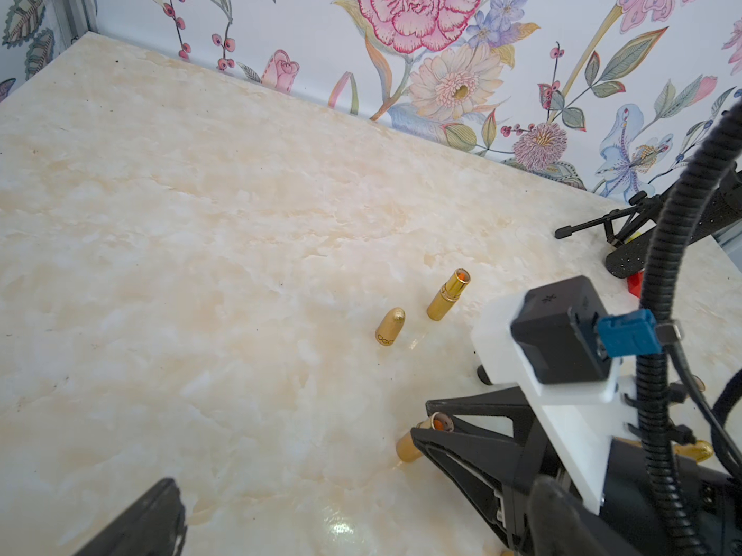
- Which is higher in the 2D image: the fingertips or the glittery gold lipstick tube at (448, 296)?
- the glittery gold lipstick tube at (448, 296)
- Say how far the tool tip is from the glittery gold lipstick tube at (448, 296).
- around 262 millimeters
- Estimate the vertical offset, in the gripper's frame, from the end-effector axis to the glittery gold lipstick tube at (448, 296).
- 63 millimeters down
